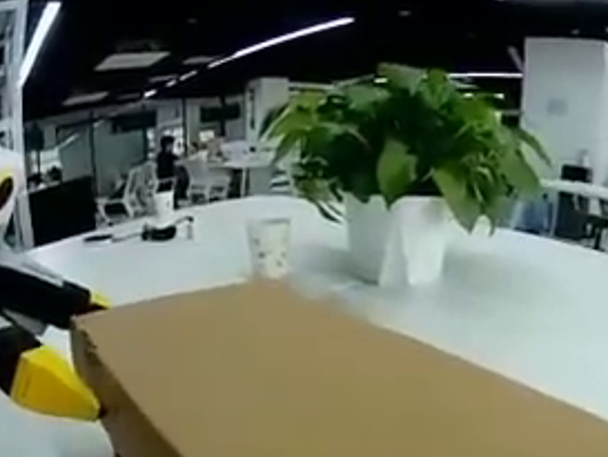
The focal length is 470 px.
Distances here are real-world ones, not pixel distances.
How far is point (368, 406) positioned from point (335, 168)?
1.652ft

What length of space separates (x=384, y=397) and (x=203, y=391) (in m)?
0.065

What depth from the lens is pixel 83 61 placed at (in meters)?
5.521

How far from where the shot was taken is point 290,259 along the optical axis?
2.651 ft

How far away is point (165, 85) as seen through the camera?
680.0 cm

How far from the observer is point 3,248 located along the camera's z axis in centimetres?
28.1

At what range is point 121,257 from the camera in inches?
38.33

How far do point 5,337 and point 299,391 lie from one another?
0.152m

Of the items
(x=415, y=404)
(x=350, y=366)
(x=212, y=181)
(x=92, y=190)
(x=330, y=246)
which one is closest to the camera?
(x=415, y=404)

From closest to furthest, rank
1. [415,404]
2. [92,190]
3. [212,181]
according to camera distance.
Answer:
[415,404]
[92,190]
[212,181]

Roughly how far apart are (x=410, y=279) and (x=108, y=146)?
6716mm

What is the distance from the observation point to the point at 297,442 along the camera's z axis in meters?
0.128

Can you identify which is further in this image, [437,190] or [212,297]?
[437,190]

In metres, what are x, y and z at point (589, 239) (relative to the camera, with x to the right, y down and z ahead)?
(2.638, -0.053, 3.889)

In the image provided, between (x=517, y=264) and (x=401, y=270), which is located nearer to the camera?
(x=401, y=270)

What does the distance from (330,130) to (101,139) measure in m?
6.681

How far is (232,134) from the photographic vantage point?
6.886m

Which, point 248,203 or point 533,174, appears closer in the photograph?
point 533,174

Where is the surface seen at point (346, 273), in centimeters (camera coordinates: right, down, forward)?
(6.4, 6.8, 71.2)

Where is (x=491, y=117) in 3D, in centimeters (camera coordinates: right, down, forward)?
(23.4, -16.0, 58.1)

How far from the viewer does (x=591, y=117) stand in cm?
464.1

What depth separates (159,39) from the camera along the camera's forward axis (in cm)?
548.1

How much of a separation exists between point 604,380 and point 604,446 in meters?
0.309
